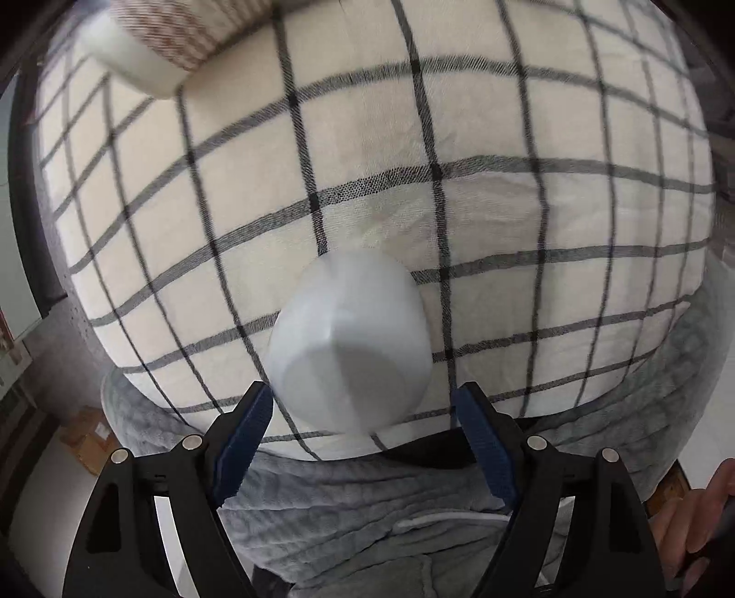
The checked cloth located at <505, 193> is at a depth of 10.9 cm.
In this image, the depth of point <362, 239> is roughly 12.4 cm.
Along the optical axis, point <291, 449> is offset behind point <459, 148> by 11.1 cm.
By my estimate, point <605, 293> is 12.8 cm from the camera.
The depth at point <343, 99> is 9.3 cm.
Straight-line distance, point <291, 449> to the checked cloth located at <505, 193>: 23.3 cm.
